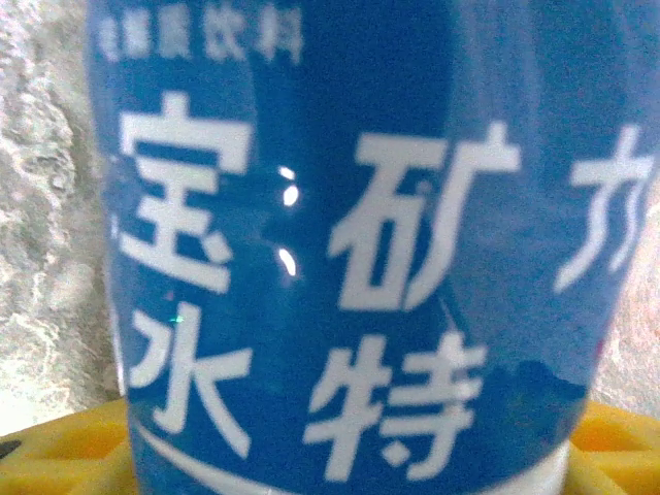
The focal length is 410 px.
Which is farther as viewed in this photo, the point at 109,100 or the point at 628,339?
the point at 628,339

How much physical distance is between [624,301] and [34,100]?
0.169 meters

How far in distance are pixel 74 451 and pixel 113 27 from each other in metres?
0.069

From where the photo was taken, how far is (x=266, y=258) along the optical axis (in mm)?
54

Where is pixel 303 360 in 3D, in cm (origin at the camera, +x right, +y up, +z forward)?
(-0.4, -1.4, 5.2)

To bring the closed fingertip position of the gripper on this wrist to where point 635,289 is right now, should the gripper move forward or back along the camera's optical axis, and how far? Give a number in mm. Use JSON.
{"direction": "forward", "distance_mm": 43}

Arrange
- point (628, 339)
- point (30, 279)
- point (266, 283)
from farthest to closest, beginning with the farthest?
point (628, 339), point (30, 279), point (266, 283)

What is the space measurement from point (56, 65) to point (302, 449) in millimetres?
70

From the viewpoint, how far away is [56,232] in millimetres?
73

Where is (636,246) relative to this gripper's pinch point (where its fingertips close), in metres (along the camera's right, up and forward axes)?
(0.096, 0.035, 0.036)

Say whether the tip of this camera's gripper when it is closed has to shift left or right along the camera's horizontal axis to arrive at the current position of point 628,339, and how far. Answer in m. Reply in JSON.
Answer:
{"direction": "right", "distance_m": 0.104}

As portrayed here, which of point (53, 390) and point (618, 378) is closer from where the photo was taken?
point (53, 390)

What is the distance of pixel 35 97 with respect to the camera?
0.065 m

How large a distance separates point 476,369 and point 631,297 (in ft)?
0.375

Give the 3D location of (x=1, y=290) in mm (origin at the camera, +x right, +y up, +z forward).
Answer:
(-61, -8, 73)

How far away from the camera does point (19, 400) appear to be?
80 millimetres

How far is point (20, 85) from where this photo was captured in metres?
0.064

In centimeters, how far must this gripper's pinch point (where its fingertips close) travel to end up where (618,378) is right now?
12.0

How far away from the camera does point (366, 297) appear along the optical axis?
5.3 centimetres

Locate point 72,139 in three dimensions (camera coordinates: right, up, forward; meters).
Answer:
(-0.045, 0.019, 0.069)

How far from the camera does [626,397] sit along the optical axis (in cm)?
15.6

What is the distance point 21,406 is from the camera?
81mm

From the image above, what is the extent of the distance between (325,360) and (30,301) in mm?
61

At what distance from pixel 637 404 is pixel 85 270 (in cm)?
19.8

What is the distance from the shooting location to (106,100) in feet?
0.212

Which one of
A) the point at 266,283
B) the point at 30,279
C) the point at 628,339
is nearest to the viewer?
the point at 266,283

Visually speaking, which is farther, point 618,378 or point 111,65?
point 618,378
